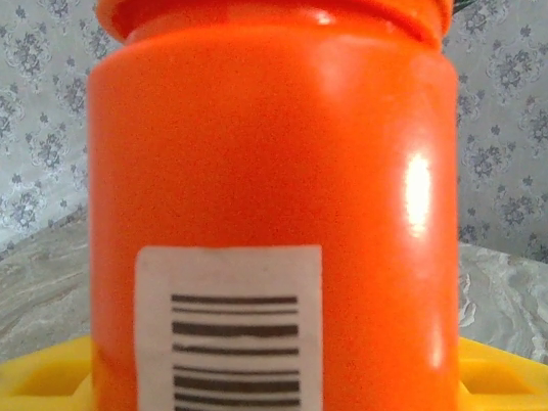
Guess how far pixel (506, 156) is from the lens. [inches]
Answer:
approx. 22.3 inches
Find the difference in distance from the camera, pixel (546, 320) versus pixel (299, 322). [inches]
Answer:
approx. 15.6 inches
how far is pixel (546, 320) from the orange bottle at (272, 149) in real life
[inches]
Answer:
approx. 20.2 inches
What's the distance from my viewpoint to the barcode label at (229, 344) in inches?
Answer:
approx. 1.8 inches
